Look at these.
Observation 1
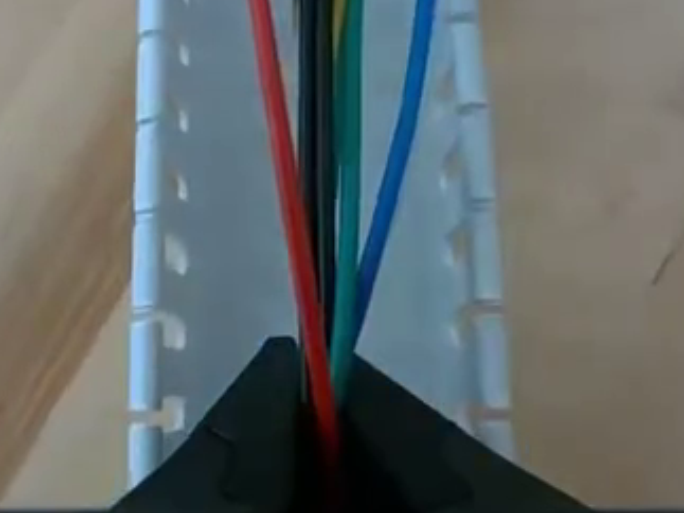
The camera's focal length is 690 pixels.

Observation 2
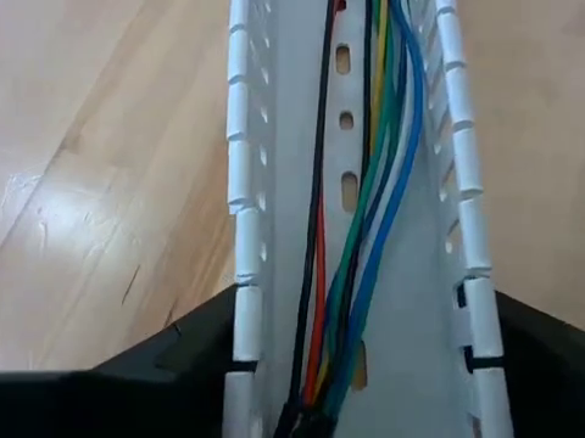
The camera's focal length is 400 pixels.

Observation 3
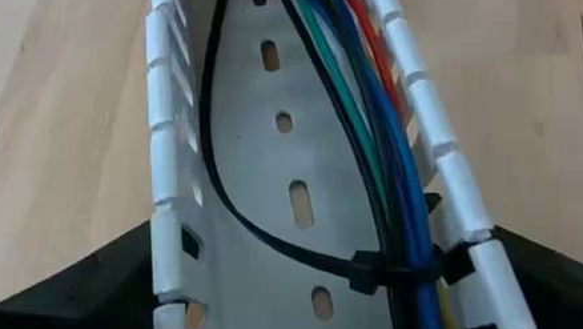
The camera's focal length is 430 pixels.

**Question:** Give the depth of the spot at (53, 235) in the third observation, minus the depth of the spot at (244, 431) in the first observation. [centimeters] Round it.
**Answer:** 6 cm

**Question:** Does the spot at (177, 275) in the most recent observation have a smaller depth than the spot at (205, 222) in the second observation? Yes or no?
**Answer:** yes

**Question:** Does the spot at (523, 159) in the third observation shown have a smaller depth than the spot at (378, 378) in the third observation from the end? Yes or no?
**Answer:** no

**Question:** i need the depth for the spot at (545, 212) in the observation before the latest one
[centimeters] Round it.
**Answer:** 11 cm

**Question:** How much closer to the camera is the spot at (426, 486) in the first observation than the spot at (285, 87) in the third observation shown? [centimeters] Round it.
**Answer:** 7 cm

